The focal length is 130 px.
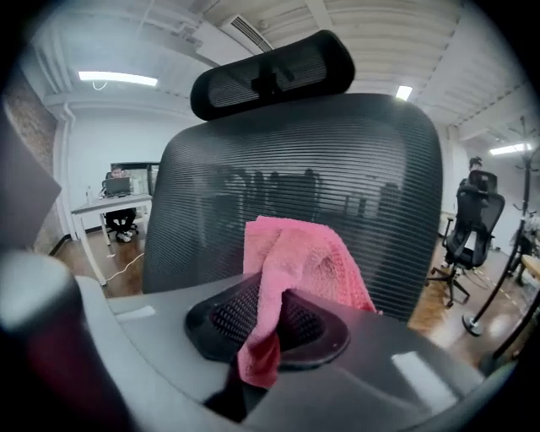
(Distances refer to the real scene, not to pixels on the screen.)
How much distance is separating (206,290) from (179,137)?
1.134ft

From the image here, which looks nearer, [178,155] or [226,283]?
[226,283]

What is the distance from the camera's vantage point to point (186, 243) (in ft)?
0.580

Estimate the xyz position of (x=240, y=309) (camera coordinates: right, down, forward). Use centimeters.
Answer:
(-2.1, 6.6, 7.3)

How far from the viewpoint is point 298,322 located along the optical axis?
7.1cm

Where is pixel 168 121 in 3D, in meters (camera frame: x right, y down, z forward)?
(-2.407, -2.112, 2.093)

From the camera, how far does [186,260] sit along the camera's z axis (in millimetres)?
172

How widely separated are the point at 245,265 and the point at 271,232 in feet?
0.129

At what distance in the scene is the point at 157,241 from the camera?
0.202 meters

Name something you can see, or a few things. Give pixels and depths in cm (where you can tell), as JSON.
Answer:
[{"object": "mesh backrest", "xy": [304, 195]}, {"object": "pink cloth", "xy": [295, 271], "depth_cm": 9.5}]

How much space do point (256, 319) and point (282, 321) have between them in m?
0.022

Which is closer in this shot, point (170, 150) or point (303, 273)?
point (303, 273)

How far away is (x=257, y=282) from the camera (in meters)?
0.093

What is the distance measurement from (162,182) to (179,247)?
16.2cm

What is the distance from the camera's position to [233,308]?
0.066 m

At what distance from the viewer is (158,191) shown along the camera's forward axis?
229 mm

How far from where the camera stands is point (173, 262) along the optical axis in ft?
0.590

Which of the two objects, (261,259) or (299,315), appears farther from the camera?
(261,259)
